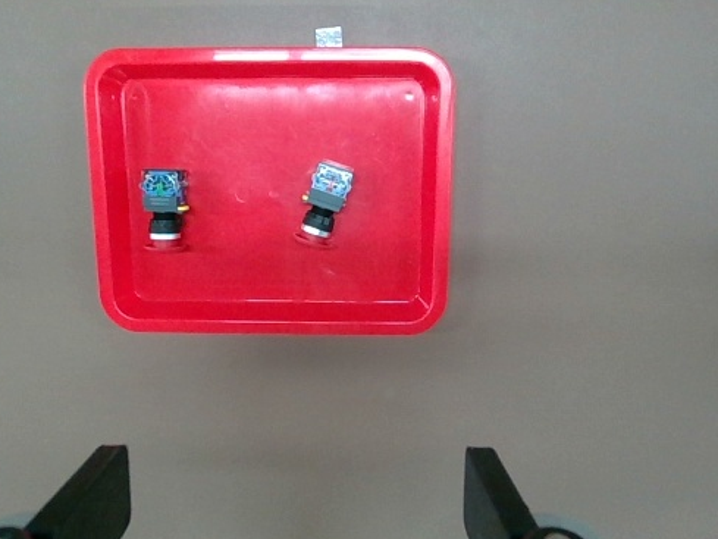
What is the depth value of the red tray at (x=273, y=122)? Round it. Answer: Approx. 53cm.
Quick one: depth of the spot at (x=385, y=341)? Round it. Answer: Approx. 58cm.
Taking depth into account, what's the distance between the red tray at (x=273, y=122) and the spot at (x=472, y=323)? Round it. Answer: Approx. 28cm.
